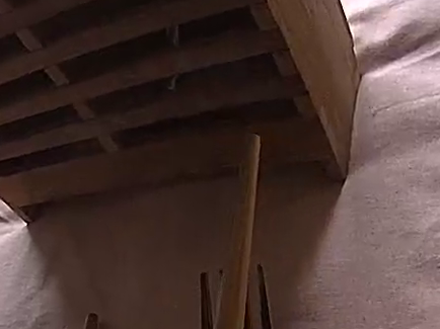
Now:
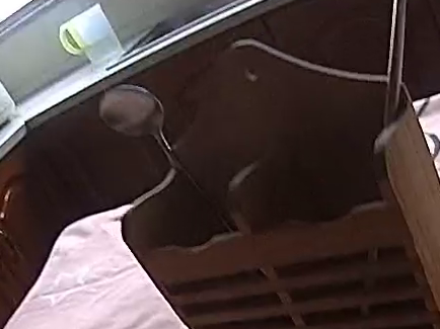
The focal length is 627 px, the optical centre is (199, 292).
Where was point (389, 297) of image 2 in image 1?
[190, 10]
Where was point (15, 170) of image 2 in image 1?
out of view
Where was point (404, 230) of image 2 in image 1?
out of view
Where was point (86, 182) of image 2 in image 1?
out of view
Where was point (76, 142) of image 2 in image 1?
out of view
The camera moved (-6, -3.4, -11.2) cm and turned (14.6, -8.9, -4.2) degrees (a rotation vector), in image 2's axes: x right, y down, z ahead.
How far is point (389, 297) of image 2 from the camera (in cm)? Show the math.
Same point in image 1: (190, 10)
Lens distortion: too large to triangulate
Depth ≈ 27.3 cm
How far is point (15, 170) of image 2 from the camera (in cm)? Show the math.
Same point in image 1: out of view, so can't triangulate
Depth ≈ 154.4 cm
